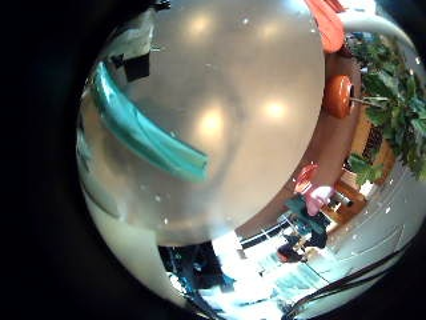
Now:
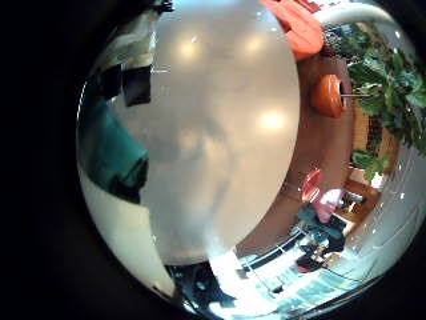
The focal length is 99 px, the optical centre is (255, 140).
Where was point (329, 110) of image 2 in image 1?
[335, 109]
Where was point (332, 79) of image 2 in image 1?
[344, 80]
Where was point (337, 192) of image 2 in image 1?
[327, 190]
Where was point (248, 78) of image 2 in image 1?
[291, 71]
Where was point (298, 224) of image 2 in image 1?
[286, 213]
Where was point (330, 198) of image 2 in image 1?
[320, 194]
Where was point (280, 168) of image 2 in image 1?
[296, 157]
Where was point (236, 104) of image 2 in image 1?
[279, 93]
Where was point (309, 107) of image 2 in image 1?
hidden
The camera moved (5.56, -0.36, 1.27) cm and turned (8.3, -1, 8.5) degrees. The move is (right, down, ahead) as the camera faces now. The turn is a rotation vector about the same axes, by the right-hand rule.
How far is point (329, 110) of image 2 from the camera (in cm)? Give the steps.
In image 1: (335, 109)
Lens distortion: too large to triangulate
Depth by eye: about 112.4 cm
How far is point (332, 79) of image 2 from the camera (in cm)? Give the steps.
In image 1: (344, 80)
Lens distortion: too large to triangulate
Depth by eye: about 97.3 cm
